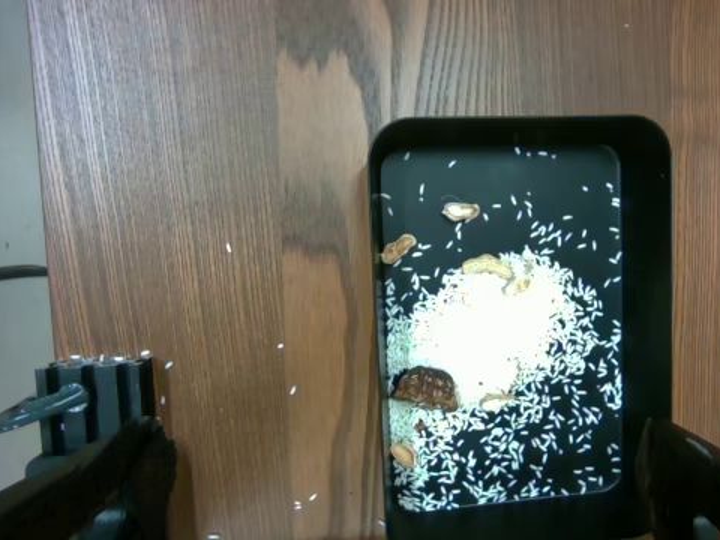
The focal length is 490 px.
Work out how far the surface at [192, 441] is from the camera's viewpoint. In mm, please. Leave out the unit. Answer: 330
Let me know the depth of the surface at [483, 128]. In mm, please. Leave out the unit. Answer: 294
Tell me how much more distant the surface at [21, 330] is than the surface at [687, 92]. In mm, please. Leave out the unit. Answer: 802
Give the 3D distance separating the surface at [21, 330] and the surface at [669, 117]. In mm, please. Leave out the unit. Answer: 1266
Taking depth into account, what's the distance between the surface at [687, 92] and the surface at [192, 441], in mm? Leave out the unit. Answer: 416
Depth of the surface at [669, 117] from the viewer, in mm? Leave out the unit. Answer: 322
